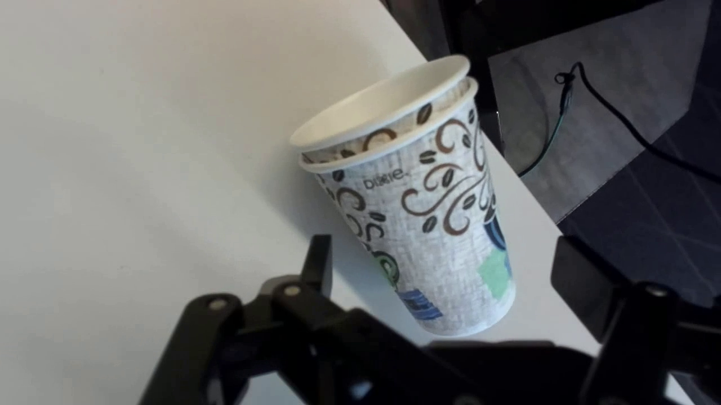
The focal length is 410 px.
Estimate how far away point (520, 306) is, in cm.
27.1
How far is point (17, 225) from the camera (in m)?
0.227
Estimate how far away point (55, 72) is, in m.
0.214
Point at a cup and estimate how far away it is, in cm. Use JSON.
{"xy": [401, 172], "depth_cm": 16.4}
